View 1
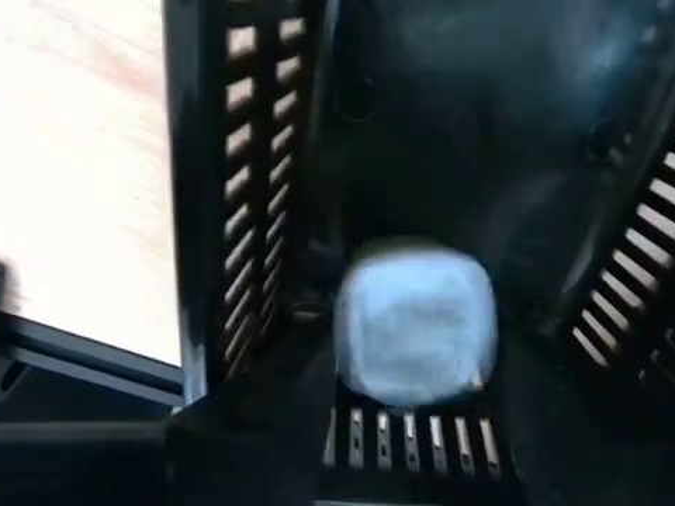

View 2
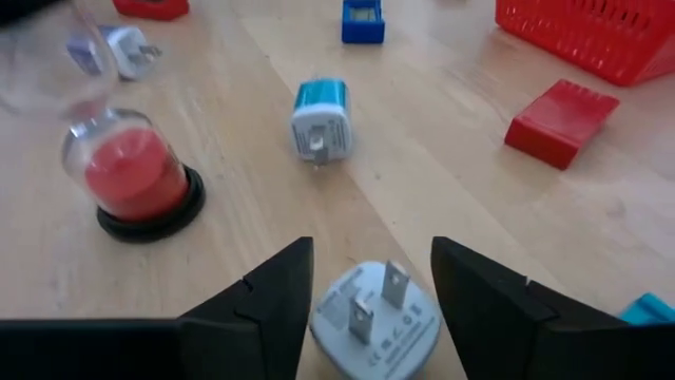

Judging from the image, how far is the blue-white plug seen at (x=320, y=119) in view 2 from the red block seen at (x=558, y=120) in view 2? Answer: About 12.6 centimetres apart.
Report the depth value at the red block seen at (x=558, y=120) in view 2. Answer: Around 17.8 centimetres.
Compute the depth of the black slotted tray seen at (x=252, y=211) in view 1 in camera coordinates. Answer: Maybe 9.2 centimetres.
